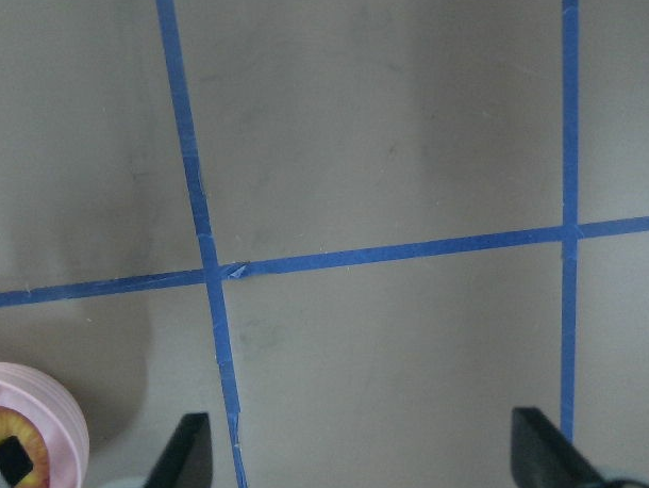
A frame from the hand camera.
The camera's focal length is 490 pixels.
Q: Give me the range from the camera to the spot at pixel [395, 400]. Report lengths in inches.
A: 13.6 in
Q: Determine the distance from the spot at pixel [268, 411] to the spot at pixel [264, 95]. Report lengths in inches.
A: 8.3 in
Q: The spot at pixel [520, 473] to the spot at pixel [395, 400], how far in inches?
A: 8.3 in
